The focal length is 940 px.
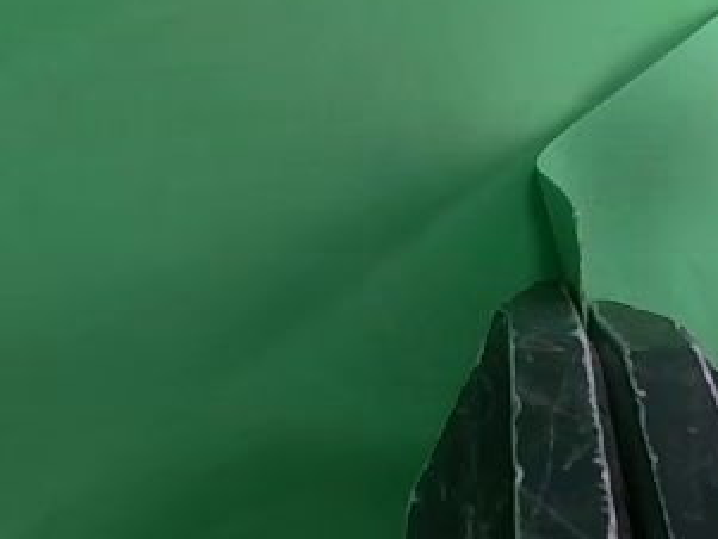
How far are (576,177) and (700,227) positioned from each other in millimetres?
19

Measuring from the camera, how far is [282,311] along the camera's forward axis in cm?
9.8

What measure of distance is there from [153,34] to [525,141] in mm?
44

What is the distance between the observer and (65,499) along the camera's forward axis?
91 millimetres

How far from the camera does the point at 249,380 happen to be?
0.095 meters

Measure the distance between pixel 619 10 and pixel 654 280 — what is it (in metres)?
0.040

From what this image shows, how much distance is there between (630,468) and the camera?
0.066 meters

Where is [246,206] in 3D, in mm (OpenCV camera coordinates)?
(-11, -7, 100)

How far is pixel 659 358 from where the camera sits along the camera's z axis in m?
0.074

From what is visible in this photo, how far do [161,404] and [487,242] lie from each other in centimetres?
3.9

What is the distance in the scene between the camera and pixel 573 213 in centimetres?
10.8

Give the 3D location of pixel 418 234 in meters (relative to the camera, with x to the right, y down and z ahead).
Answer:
(0.007, -0.004, 0.104)

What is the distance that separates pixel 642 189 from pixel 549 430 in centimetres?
5.5

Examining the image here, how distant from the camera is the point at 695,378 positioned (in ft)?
0.235

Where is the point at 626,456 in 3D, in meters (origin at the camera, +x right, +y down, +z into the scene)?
(0.020, 0.014, 0.067)

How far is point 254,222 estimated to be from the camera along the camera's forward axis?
10.0 centimetres

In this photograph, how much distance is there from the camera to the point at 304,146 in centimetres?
10.3
